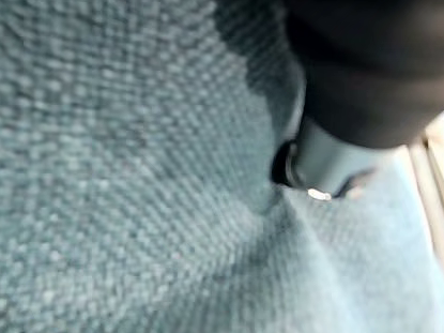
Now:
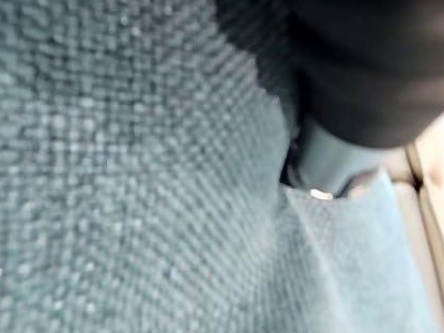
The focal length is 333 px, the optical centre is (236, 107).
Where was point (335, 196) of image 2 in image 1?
on the gripper
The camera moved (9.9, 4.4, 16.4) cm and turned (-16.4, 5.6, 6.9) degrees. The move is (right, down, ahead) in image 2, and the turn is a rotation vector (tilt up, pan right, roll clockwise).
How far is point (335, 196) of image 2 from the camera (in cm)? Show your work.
Match in image 1: it moves with the camera, so can't triangulate
Estimated depth ≈ 9.4 cm
